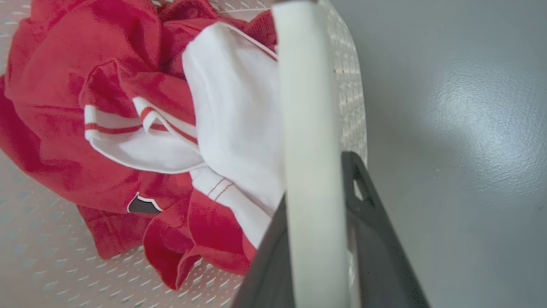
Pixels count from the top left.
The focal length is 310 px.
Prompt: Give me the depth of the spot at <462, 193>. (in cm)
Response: Approximately 18.1 centimeters.

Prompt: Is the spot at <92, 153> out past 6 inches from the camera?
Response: Yes.

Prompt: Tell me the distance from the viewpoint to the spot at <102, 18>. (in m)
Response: Approximately 0.159 meters.

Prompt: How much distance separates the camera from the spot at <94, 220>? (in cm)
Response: Approximately 25.7 centimeters.

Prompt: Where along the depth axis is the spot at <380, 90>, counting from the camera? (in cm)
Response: Approximately 18.4 centimeters.

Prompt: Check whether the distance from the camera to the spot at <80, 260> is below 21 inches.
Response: Yes.

